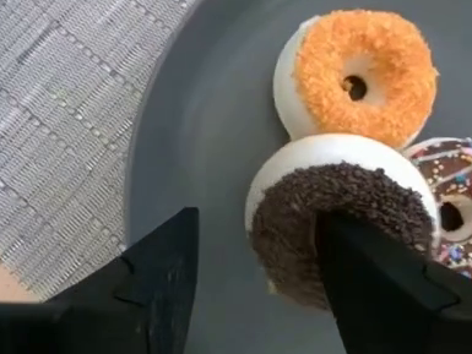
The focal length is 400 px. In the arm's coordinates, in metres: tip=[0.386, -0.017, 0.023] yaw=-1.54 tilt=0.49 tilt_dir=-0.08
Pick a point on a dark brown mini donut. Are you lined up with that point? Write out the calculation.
Dark brown mini donut: pixel (286, 227)
Where the gripper would land: (246, 224)
Error right in the picture ~ 0.009 m
Error up in the picture ~ 0.000 m
Picture right, in the arm's axes = (cos(yaw), sin(yaw)) = (cos(-1.54), sin(-1.54)) = (0.031, -1.000)
Picture up, in the arm's axes = (-sin(yaw), cos(yaw)) = (1.000, 0.031)
Move = error right * picture right + error up * picture up = 0.009 * (0.031, -1.000) + 0.000 * (1.000, 0.031) = (0.000, -0.009) m
Goal = tip + move = (0.386, -0.017) + (0.000, -0.009) = (0.386, -0.026) m
Distance to move = sqrt(0.000**2 + (-0.009)**2) = 0.009 m
Lined up (within 0.02 m)? 0.009 < 0.02, so yes
